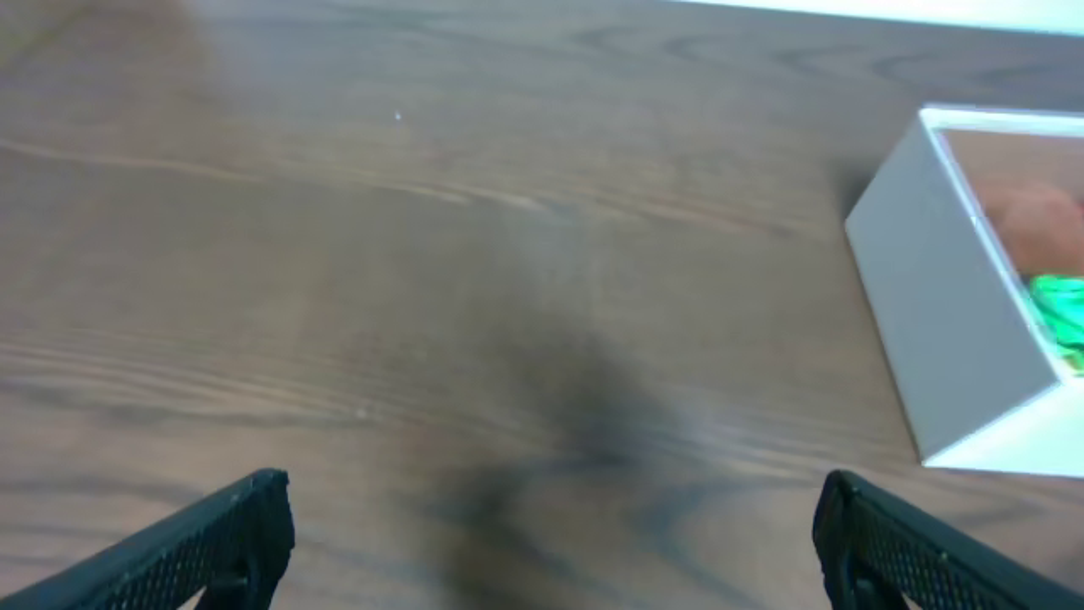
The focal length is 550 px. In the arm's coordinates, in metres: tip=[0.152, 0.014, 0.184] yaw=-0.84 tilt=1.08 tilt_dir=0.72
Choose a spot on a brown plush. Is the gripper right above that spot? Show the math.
Brown plush: pixel (1037, 214)
Where the gripper would land: below the picture
Gap right in the picture ≈ 0.269 m
Gap up in the picture ≈ 0.190 m
Picture right, in the arm's axes = (cos(yaw), sin(yaw)) = (cos(-0.84), sin(-0.84)) = (0.667, -0.745)
Picture up, in the arm's axes = (-sin(yaw), cos(yaw)) = (0.745, 0.667)
Move = gap right × picture right + gap up × picture up = 0.269 × (0.667, -0.745) + 0.190 × (0.745, 0.667) = (0.321, -0.074) m
Target = tip + move = (0.152, 0.014) + (0.321, -0.074) = (0.473, -0.060) m
Distance to move = √(0.321² + (-0.074)²) = 0.329 m
Lined up (within 0.02 m)? 0.329 ≥ 0.02, so no
